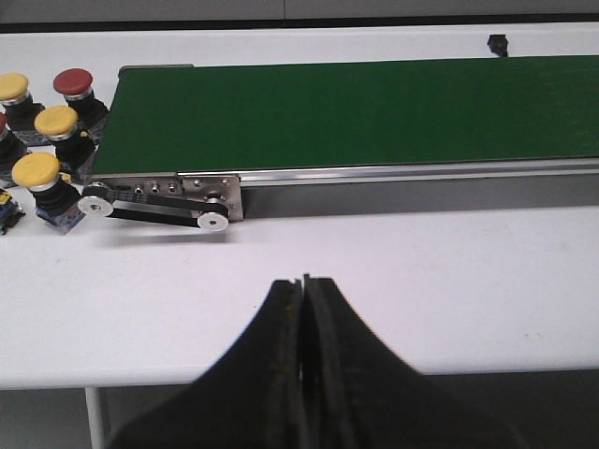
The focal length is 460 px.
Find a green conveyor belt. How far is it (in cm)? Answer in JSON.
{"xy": [180, 119], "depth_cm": 44.1}
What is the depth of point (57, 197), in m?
0.419
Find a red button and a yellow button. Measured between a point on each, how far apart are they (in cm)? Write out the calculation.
Red button: at (73, 81), depth ≈ 46.7 cm
Yellow button: at (34, 170), depth ≈ 39.6 cm
Gap in the image plane ≈ 9.5 cm
Depth gap = 46.7 - 39.6 = 7.1 cm
Straight-line distance = sqrt(gap in the image plane^2 + depth gap^2) = sqrt(9.5^2 + 7.1^2) = 11.9 cm
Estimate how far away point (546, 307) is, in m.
0.398
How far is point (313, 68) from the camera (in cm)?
48.7
